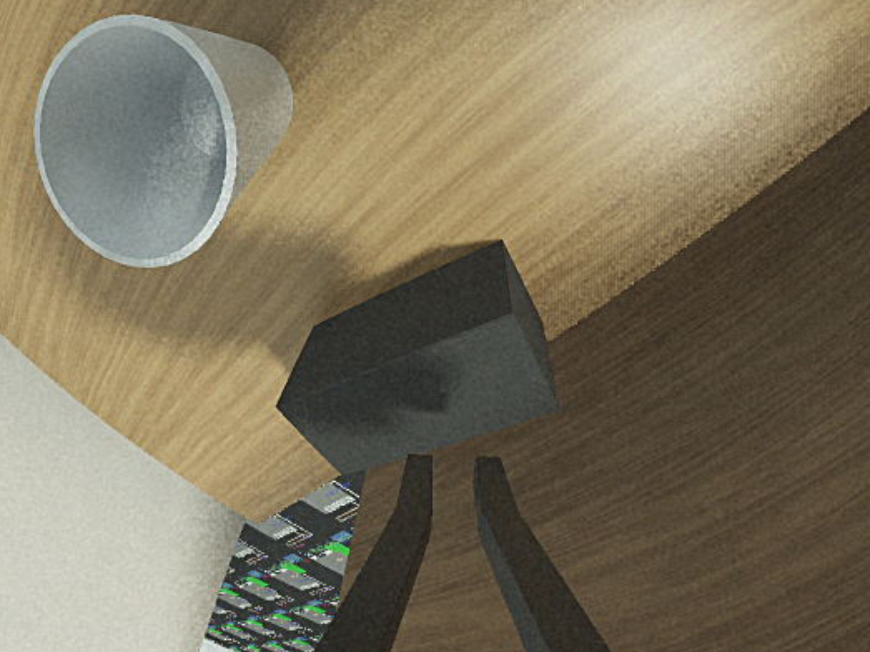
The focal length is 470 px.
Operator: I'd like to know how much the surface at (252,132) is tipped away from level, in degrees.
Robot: 81
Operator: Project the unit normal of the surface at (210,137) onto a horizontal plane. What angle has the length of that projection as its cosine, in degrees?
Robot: 90
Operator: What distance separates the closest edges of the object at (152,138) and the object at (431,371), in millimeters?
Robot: 73
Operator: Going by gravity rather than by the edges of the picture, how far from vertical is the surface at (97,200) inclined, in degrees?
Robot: 9
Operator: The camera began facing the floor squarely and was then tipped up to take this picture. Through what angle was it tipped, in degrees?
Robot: 34
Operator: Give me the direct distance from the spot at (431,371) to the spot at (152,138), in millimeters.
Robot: 148
